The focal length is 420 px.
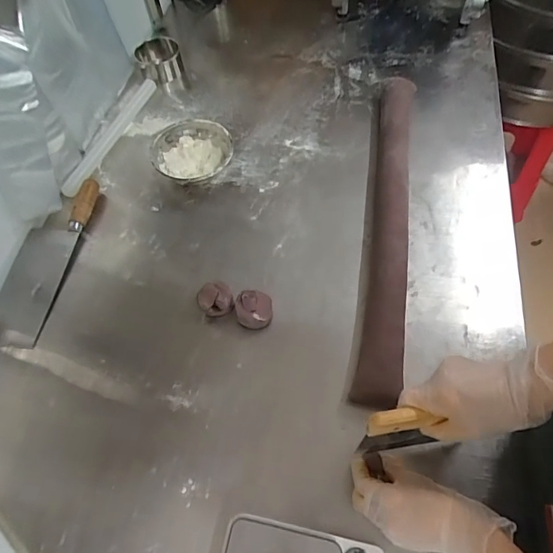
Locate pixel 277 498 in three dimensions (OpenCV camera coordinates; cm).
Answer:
(0.2, 27.1, 50.8)

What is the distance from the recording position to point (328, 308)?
642 mm

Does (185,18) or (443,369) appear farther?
(185,18)

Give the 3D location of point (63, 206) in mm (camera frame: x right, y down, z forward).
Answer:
(-379, -124, 741)

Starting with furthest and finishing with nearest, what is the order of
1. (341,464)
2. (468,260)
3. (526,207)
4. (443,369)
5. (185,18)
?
(526,207), (185,18), (468,260), (341,464), (443,369)

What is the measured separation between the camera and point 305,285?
2.149ft

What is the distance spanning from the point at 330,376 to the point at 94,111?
2.172ft

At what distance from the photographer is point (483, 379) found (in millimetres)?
412

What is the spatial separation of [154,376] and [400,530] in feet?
1.196

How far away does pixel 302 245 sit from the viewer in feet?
2.259

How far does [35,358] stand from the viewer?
23.58 inches

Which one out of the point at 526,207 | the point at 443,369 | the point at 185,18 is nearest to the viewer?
the point at 443,369

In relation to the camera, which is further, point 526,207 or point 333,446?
point 526,207

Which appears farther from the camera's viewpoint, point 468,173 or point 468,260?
point 468,173

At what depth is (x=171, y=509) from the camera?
0.505 metres

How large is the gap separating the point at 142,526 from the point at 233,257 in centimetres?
38.2

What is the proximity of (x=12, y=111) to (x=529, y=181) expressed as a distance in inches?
59.46

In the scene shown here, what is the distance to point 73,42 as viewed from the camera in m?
0.692

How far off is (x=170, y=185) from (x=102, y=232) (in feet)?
0.477

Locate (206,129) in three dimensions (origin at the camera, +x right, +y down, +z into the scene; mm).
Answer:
(-130, -274, 778)

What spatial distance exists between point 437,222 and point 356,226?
0.139 meters

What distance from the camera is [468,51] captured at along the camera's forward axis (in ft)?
3.063

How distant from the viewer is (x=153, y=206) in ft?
2.404
